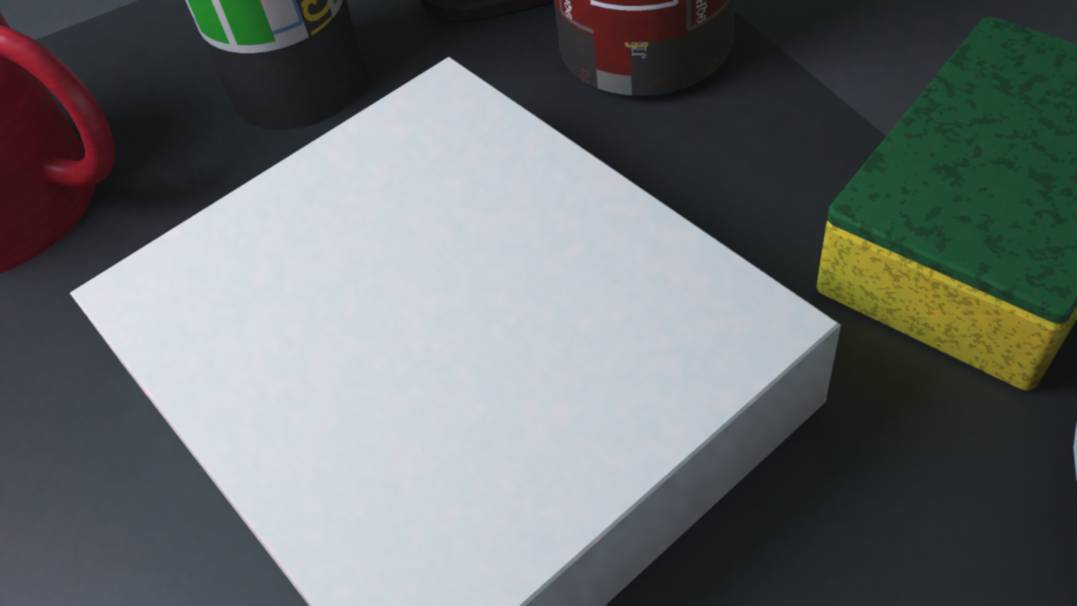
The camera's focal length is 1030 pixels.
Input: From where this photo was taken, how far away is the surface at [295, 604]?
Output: 29.8 cm.
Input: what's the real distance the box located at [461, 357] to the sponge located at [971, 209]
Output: 15.9 cm.
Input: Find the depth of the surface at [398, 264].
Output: 32.0 cm.
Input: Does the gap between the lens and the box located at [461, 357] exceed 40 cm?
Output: No.
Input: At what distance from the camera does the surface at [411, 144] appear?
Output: 35.3 cm.
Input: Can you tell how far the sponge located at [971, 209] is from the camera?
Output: 30.9 cm.
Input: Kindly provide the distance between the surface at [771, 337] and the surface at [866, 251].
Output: 5.3 cm.
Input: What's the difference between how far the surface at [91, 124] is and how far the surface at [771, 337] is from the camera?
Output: 7.1 cm.
